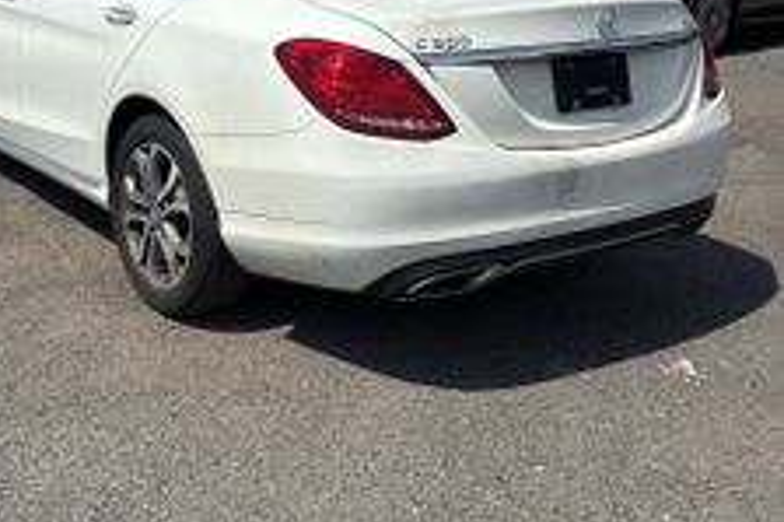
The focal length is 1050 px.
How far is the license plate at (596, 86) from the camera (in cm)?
292.2
